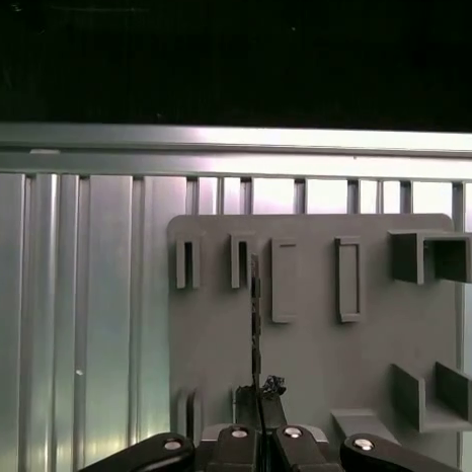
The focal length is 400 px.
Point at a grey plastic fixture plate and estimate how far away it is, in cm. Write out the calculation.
Location: (361, 334)
Edges: (170, 339), (459, 339)
Size in pixels = 459 - 170 = 289 px
Real size ≈ 21.0 cm
Depth = focal length * real size / size in pixels = 400 * 21.0 / 289 = 29.1 cm
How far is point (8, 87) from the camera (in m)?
1.008
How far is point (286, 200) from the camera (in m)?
0.295
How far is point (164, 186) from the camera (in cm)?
29.3
